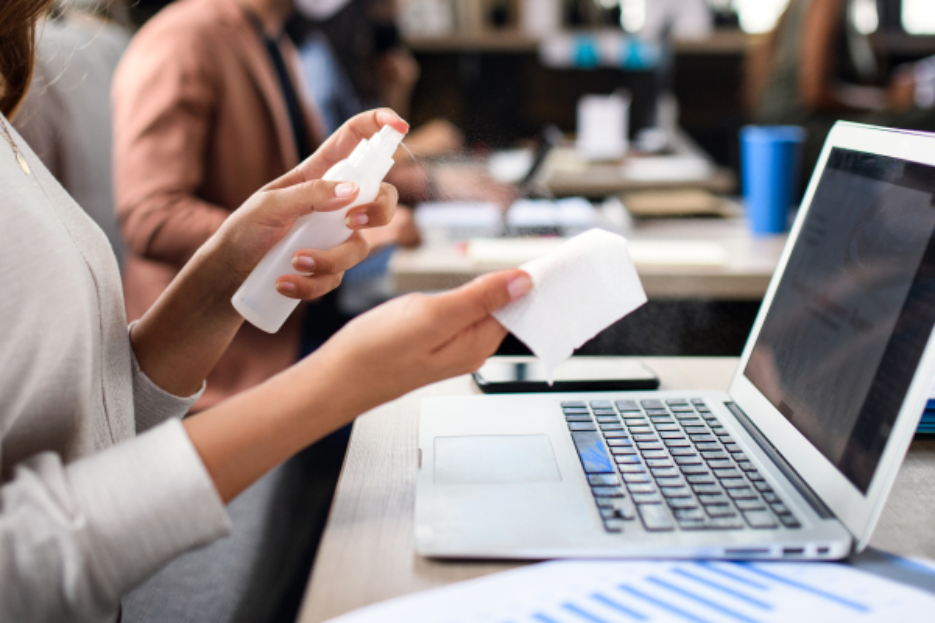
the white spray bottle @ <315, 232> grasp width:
31 mm
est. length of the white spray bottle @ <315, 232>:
162 mm
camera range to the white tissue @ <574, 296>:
602 mm
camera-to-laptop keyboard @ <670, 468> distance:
631 mm
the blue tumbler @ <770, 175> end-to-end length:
127 mm
